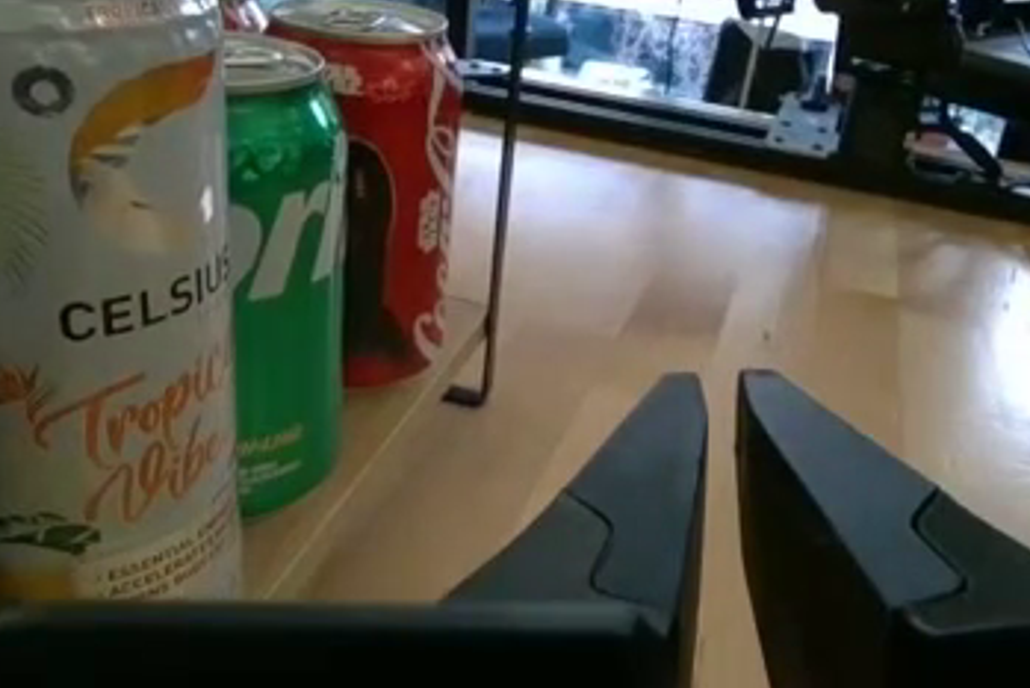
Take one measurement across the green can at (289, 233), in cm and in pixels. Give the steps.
Physical size ≈ 12.1 cm
Endpoints: (283, 43), (298, 495)
Size in the image = √((298 - 283)² + (495 - 43)²) = 452 px
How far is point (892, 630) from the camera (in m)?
0.06
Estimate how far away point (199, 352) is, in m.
0.18
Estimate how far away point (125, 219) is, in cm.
15.7
